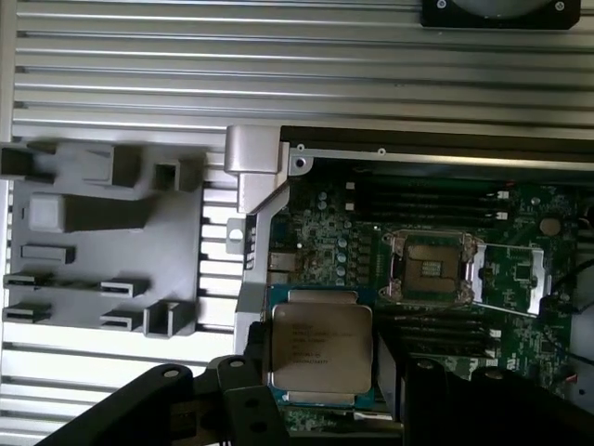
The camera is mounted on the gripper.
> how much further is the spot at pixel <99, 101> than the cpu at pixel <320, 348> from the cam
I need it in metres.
0.266 m
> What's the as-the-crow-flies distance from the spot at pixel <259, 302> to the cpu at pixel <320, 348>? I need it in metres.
0.101 m
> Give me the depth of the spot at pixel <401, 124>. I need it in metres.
0.393 m
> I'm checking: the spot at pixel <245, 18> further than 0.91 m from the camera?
nope
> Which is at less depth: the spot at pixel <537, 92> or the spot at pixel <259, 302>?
the spot at pixel <259, 302>
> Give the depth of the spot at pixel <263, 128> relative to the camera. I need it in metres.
0.227 m
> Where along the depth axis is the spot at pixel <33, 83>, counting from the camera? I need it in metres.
0.412 m
